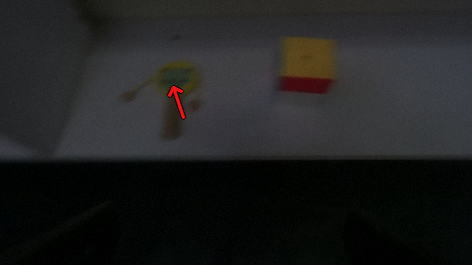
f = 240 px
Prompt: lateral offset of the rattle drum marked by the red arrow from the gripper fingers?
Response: It's 0.078 metres left.

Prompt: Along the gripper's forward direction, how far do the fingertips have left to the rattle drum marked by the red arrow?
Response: 0.209 metres ahead.

